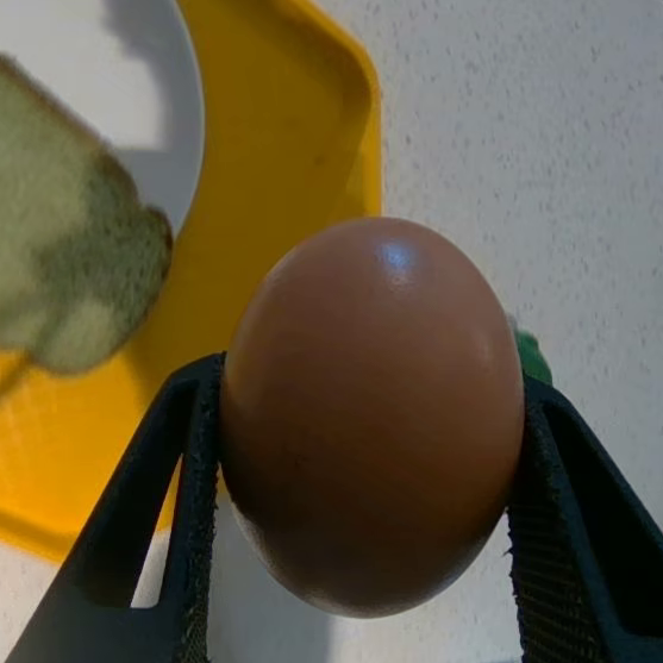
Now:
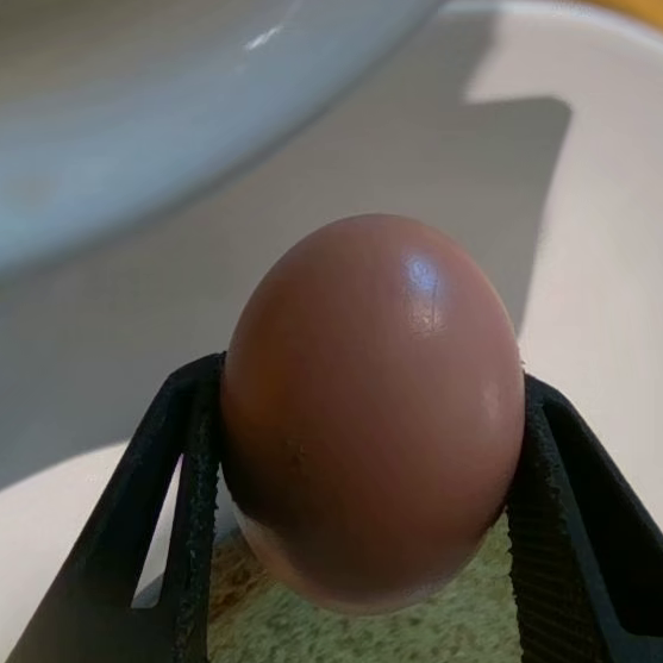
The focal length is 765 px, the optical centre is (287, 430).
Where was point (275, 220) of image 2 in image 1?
out of view
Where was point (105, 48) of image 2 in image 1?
out of view
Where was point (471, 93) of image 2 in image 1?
out of view
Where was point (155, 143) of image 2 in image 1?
out of view
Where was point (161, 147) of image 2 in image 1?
out of view
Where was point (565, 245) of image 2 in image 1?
out of view
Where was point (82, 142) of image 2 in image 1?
out of view
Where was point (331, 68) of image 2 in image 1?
out of view
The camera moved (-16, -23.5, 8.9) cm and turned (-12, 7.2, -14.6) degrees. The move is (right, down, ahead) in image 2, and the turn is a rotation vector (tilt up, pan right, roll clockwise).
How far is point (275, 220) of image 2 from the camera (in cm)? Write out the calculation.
Match in image 1: out of view, so can't triangulate
Estimated depth ≈ 12.6 cm
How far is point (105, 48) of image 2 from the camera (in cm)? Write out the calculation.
Match in image 1: out of view, so can't triangulate
Estimated depth ≈ 10.4 cm
